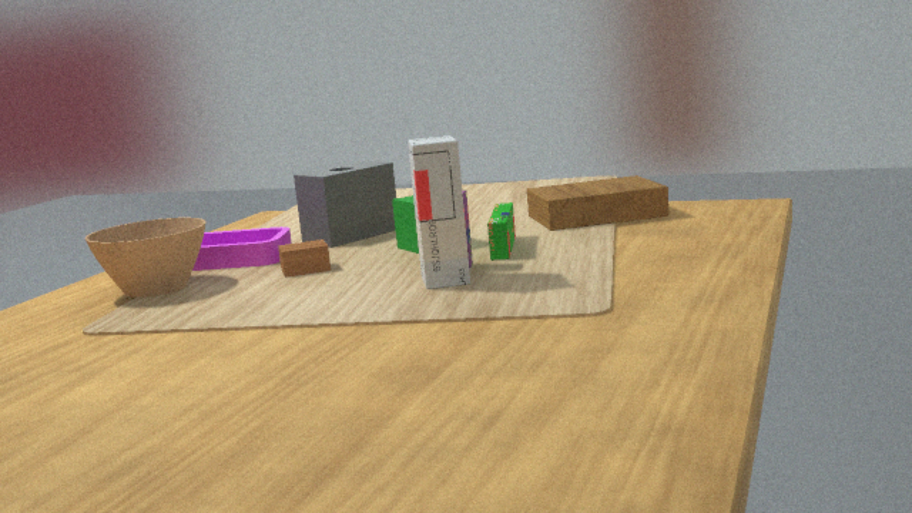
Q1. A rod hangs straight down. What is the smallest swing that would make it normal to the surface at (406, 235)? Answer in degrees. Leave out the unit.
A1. 90

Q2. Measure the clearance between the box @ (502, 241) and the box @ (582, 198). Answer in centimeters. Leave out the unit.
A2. 3.8

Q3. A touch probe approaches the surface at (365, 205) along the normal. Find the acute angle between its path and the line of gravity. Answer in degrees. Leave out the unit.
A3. 90

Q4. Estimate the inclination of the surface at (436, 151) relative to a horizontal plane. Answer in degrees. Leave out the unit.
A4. 89

